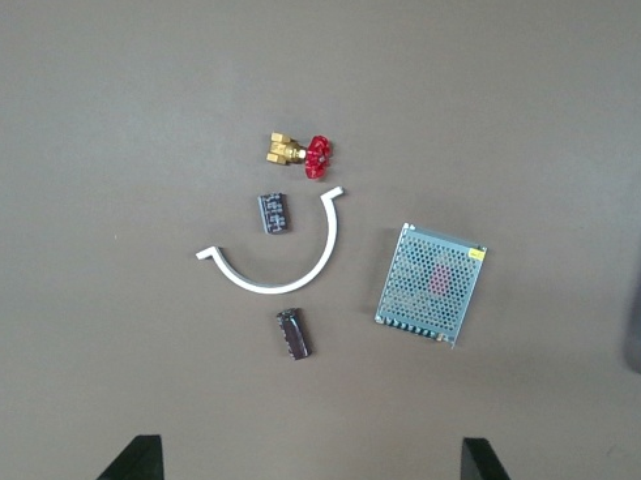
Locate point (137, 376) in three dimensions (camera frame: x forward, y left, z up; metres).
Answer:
(0.683, 0.247, -0.185)

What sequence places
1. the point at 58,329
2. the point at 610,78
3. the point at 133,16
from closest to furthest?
the point at 610,78, the point at 133,16, the point at 58,329

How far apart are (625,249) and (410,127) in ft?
1.009

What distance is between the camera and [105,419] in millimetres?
693

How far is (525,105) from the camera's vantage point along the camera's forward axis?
1.995 ft

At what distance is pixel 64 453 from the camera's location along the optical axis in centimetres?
70.3

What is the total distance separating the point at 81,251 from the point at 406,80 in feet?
1.543

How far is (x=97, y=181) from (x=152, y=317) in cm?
18.9

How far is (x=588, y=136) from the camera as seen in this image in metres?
0.603

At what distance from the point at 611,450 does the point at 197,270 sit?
592 millimetres

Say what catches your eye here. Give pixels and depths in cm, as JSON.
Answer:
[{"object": "small dark cylindrical capacitor", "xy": [293, 334], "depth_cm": 63.5}]

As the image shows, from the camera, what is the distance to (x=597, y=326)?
0.618 meters

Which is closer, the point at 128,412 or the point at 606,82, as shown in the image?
the point at 606,82

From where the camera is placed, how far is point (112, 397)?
2.261 feet

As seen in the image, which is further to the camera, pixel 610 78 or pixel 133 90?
pixel 133 90

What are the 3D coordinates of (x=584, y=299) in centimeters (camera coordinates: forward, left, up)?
(61.7, -33.2, -7.5)

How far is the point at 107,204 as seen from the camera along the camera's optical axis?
66.9 cm

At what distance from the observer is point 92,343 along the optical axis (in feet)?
2.251
